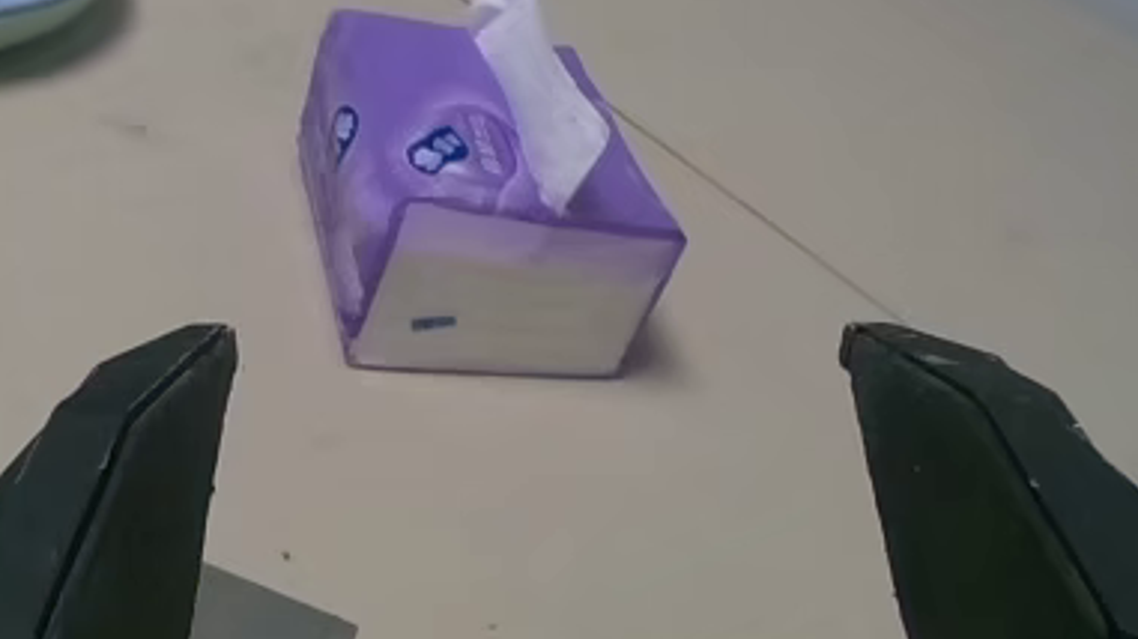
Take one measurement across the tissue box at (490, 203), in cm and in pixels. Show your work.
Actual size ≈ 9.1 cm
Edges: (483, 372), (495, 83)
Apparent size = √((495 − 483)² + (372 − 83)²) = 289 px
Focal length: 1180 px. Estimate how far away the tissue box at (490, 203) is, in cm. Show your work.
Distance from the camera = focal length × actual size ÷ apparent size = 1180 × 9.1 ÷ 289 = 37.2 cm
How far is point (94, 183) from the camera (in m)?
0.40
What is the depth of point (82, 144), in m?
0.41
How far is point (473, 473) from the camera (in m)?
0.34
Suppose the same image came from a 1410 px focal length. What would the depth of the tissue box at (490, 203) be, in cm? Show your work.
Distance from the camera = focal length × actual size ÷ apparent size = 1410 × 9.1 ÷ 289 = 44.4 cm
